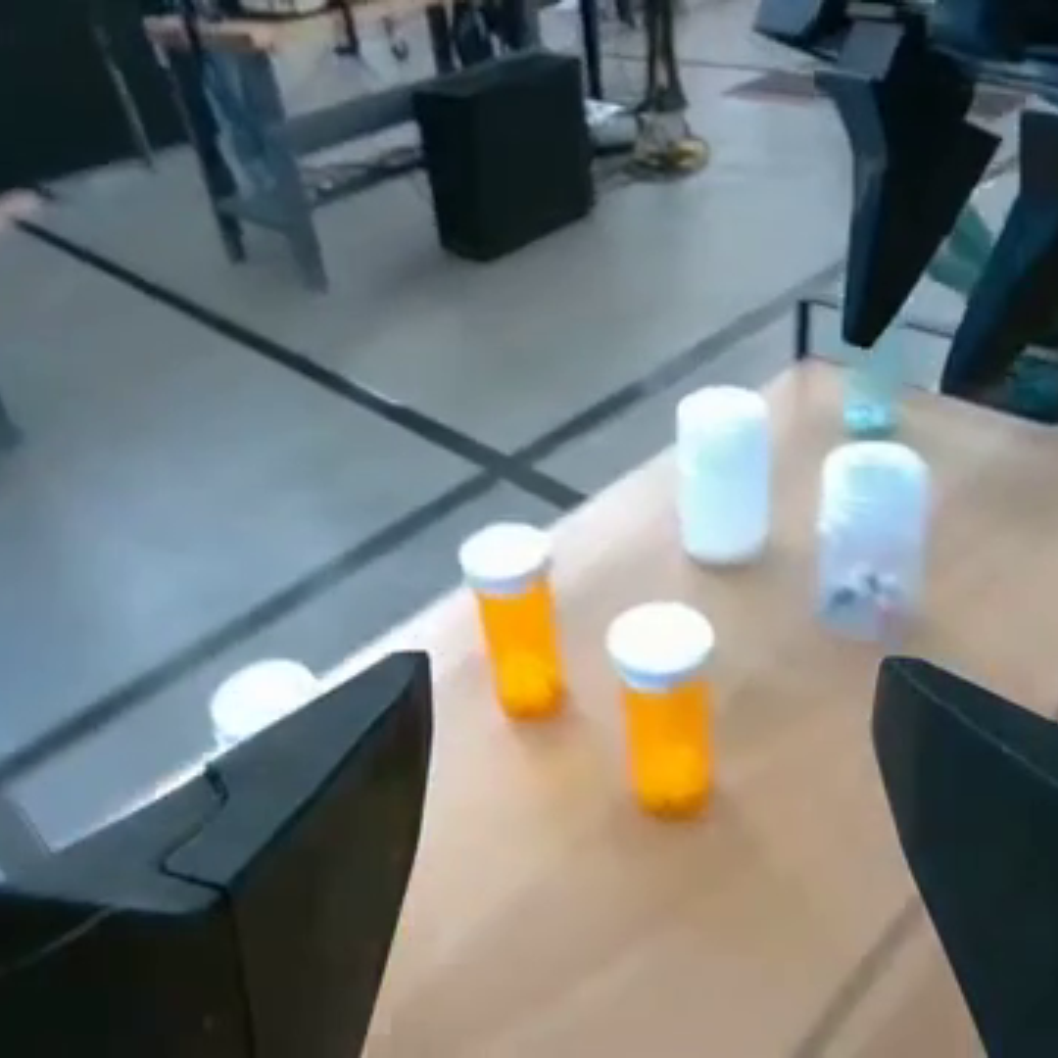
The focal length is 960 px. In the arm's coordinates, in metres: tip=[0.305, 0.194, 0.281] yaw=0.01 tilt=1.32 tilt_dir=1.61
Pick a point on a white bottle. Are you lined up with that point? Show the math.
White bottle: pixel (727, 456)
Where the gripper would land if lowered vertically: below the image
Gap right in the image ≈ 0.030 m
Gap up in the image ≈ 0.217 m
Image right, in the arm's axes = (cos(yaw), sin(yaw)) = (cos(0.01), sin(0.01)) = (1.000, 0.010)
Image up, in the arm's axes = (-sin(yaw), cos(yaw)) = (-0.010, 1.000)
Move = gap right × image right + gap up × image up = 0.030 × (1.000, 0.010) + 0.217 × (-0.010, 1.000) = (0.028, 0.217) m
Goal = tip + move = (0.305, 0.194) + (0.028, 0.217) = (0.333, 0.411) m
Distance to move = √(0.028² + 0.217²) = 0.219 m
Lined up (within 0.02 m)? 0.219 ≥ 0.02, so no
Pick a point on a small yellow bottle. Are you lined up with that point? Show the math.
Small yellow bottle: pixel (509, 548)
Where the gripper would land if lowered vertically: below the image
Gap right in the image ≈ -0.042 m
Gap up in the image ≈ 0.149 m
Image right, in the arm's axes = (cos(yaw), sin(yaw)) = (cos(0.01), sin(0.01)) = (1.000, 0.010)
Image up, in the arm's axes = (-sin(yaw), cos(yaw)) = (-0.010, 1.000)
Move = gap right × image right + gap up × image up = -0.042 × (1.000, 0.010) + 0.149 × (-0.010, 1.000) = (-0.043, 0.149) m
Goal = tip + move = (0.305, 0.194) + (-0.043, 0.149) = (0.262, 0.343) m
Distance to move = √((-0.043)² + 0.149²) = 0.155 m
Lined up (within 0.02 m)? 0.155 ≥ 0.02, so no
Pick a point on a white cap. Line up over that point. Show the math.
White cap: pixel (659, 636)
Where the gripper would land if lowered vertically: below the image
Gap right in the image ≈ 0.000 m
Gap up in the image ≈ 0.107 m
Image right, in the arm's axes = (cos(yaw), sin(yaw)) = (cos(0.01), sin(0.01)) = (1.000, 0.010)
Image up, in the arm's axes = (-sin(yaw), cos(yaw)) = (-0.010, 1.000)
Move = gap right × image right + gap up × image up = 0.000 × (1.000, 0.010) + 0.107 × (-0.010, 1.000) = (-0.001, 0.107) m
Goal = tip + move = (0.305, 0.194) + (-0.001, 0.107) = (0.304, 0.301) m
Distance to move = √((-0.001)² + 0.107²) = 0.107 m
Lined up to begin with (within 0.02 m)? 0.107 ≥ 0.02, so no
